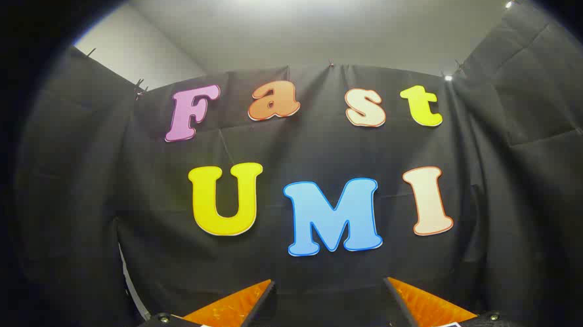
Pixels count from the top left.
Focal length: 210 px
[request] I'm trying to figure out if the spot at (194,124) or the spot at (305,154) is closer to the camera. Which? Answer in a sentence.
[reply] It looks like the spot at (305,154) is nearer.
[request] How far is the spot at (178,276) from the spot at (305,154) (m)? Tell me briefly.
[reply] Roughly 0.812 metres.
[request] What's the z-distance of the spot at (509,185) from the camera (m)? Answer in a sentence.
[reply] I'd say 0.456 metres.
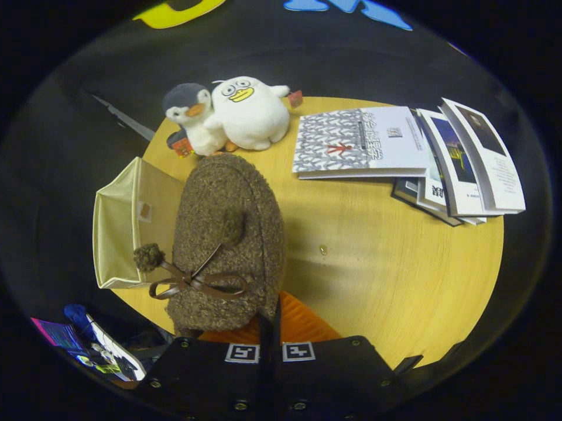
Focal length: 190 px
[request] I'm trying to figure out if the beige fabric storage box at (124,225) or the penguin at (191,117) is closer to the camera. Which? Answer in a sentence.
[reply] It looks like the penguin is nearer.
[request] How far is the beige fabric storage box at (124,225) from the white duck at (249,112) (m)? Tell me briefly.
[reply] Roughly 0.440 metres.
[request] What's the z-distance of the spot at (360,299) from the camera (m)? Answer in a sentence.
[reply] I'd say 0.289 metres.
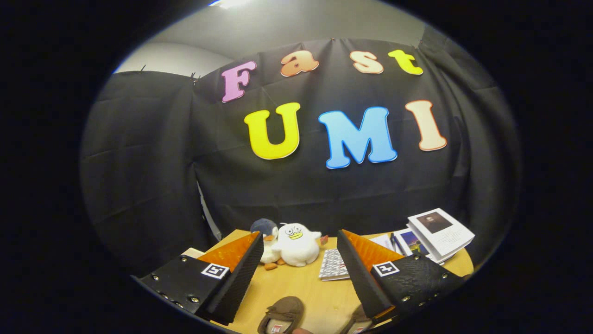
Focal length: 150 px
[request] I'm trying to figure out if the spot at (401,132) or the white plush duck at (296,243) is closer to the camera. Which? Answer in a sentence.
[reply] It looks like the white plush duck at (296,243) is nearer.
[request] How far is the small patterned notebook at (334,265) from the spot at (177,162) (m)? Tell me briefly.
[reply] Roughly 1.146 metres.
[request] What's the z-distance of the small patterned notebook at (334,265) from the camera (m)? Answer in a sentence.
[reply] I'd say 0.394 metres.
